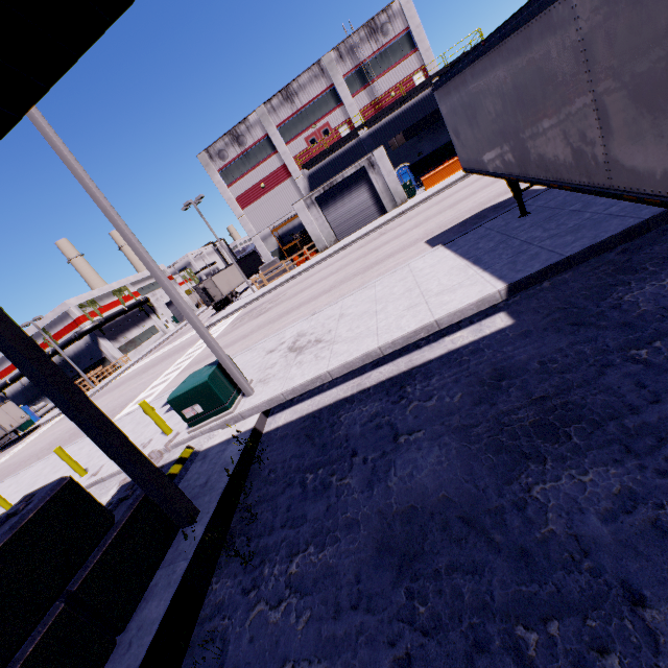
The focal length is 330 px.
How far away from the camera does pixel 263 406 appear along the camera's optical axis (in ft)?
25.8

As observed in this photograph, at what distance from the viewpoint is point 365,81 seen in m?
32.4

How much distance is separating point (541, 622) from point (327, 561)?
236 cm

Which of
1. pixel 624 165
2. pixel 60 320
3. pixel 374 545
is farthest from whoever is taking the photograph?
pixel 60 320

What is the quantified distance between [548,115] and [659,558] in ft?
20.1

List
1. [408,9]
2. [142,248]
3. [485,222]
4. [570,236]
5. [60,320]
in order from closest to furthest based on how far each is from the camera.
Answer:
[570,236] → [142,248] → [485,222] → [408,9] → [60,320]

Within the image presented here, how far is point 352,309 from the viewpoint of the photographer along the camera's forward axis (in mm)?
10227

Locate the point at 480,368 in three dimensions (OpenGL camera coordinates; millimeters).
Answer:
(2425, -578, -5523)

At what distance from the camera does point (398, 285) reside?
980cm

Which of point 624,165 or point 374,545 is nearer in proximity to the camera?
point 374,545

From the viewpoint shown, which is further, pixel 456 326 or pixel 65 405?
pixel 456 326

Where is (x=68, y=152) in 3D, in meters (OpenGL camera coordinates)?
(-5.30, 3.61, -6.66)

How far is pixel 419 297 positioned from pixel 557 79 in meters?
4.43

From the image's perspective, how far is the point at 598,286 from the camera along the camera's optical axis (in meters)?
5.61

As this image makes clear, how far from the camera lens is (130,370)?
1475 inches

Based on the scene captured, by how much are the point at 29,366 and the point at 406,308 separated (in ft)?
22.4

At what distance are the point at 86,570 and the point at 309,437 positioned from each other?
3.64 meters

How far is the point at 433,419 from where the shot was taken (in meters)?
5.18

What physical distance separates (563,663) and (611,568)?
0.83m

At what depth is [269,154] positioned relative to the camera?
35.7 meters

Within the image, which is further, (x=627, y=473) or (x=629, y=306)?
(x=629, y=306)

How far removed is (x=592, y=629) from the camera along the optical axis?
256 centimetres

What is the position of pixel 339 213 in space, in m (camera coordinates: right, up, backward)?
(0.52, 10.88, -30.14)
